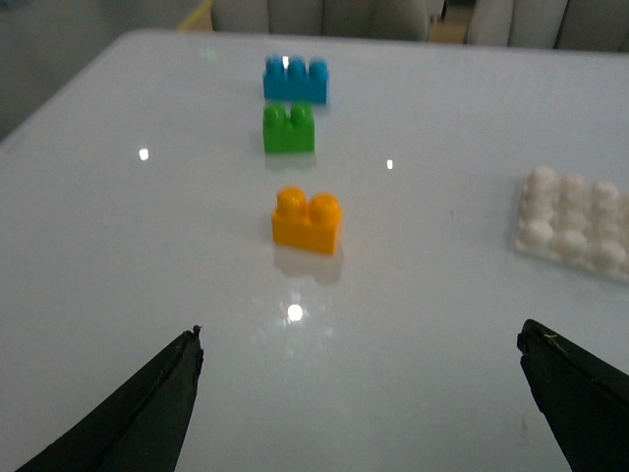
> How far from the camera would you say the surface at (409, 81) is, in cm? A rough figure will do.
65 centimeters.
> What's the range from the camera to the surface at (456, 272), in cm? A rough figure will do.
38 centimeters.
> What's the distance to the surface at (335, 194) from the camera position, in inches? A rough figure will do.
18 inches.
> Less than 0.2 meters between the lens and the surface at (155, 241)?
No.
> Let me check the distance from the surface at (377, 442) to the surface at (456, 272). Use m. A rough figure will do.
0.18 meters.
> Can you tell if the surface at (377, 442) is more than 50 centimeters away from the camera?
No.
